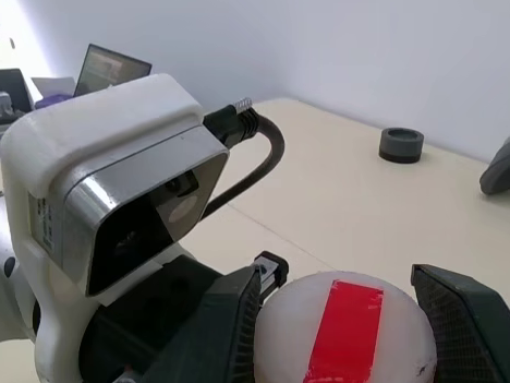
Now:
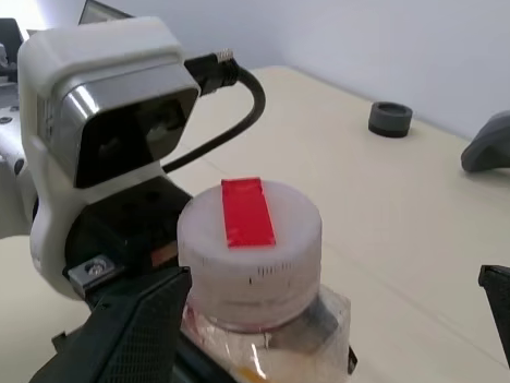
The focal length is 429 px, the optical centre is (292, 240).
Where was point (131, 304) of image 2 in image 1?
on the gripper
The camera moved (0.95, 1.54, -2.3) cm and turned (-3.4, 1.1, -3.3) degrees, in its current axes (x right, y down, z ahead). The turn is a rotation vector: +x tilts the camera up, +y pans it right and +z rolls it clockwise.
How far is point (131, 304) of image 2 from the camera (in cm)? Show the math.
Same point in image 1: it moves with the camera, so can't triangulate
Estimated depth: about 7.5 cm
